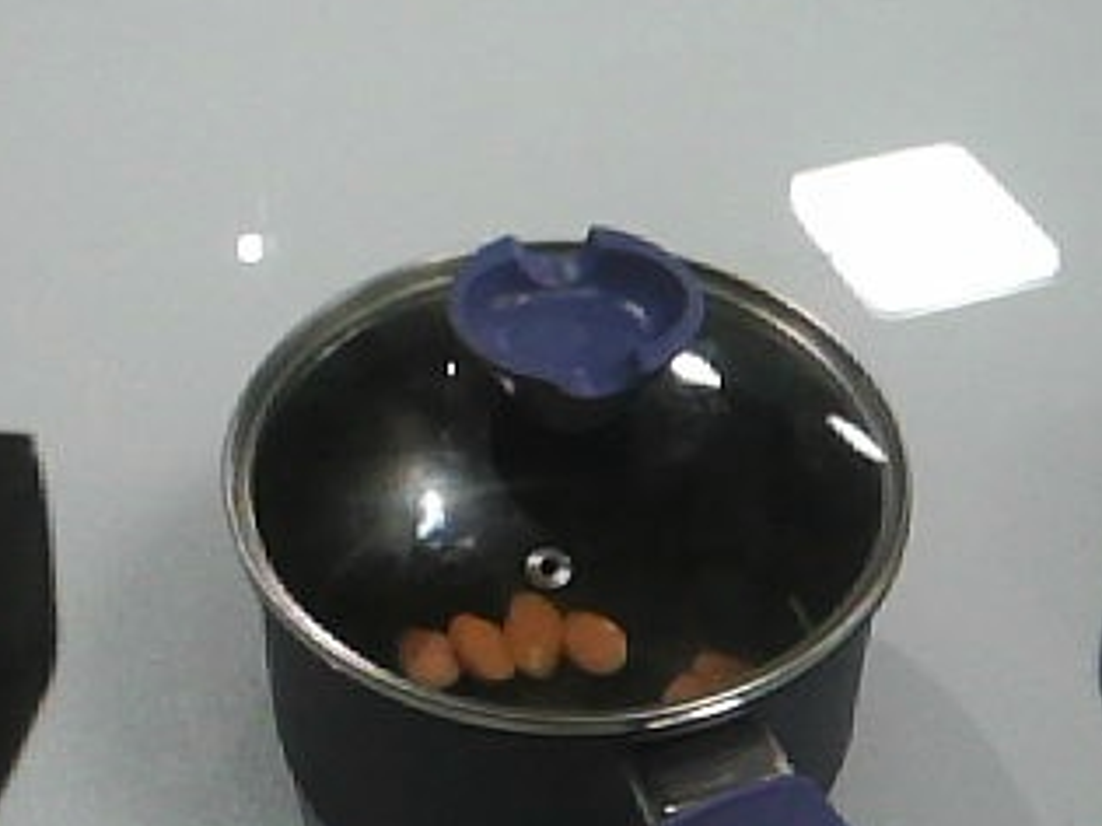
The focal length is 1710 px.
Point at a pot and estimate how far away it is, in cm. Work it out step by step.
Position in the image: (575, 509)
Endpoints: (281, 740), (861, 645)
Apparent span = sqrt((861 - 281)**2 + (740 - 645)**2) = 588 px
True span ~ 15.0 cm
Depth = focal length * true span / apparent span = 1710 * 15.0 / 588 = 43.6 cm
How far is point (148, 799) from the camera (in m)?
0.450
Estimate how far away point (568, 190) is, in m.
0.679
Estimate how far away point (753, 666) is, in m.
0.383
